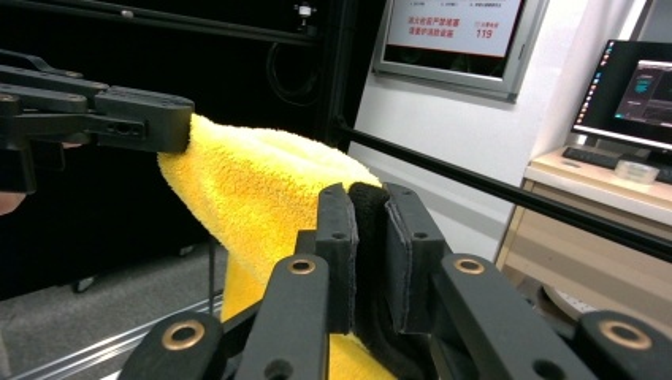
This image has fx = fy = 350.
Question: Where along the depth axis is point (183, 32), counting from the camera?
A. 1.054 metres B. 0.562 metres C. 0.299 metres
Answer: A. 1.054 metres

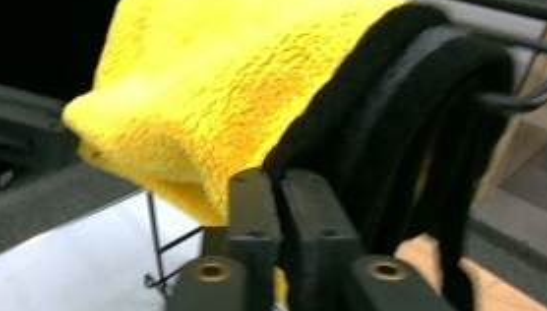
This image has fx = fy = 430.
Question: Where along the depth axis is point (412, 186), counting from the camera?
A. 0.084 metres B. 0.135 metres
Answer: B. 0.135 metres

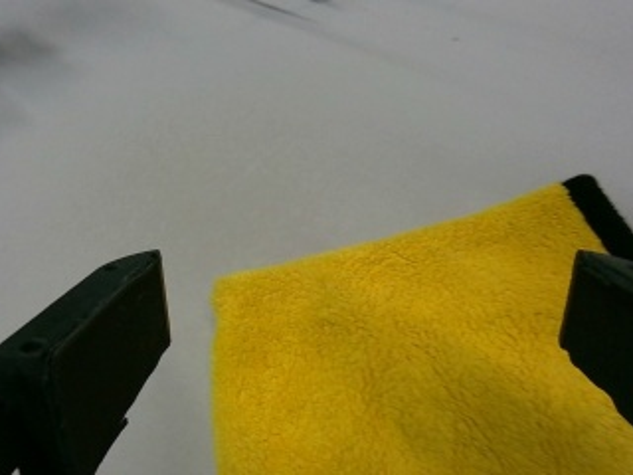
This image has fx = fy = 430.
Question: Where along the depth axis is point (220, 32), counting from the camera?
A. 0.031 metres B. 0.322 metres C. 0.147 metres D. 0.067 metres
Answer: B. 0.322 metres

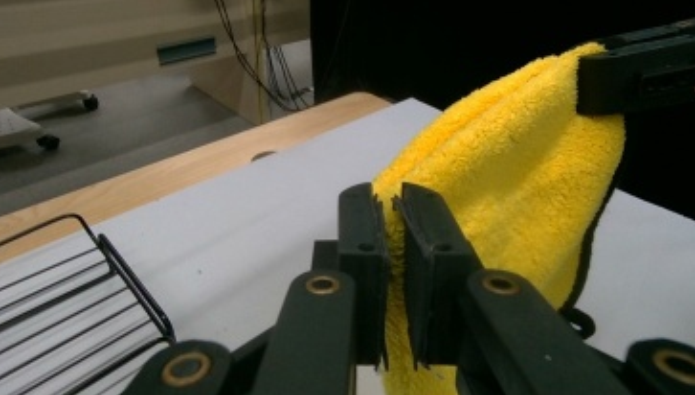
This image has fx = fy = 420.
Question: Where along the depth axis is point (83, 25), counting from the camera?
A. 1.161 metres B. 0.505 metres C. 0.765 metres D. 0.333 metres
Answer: A. 1.161 metres

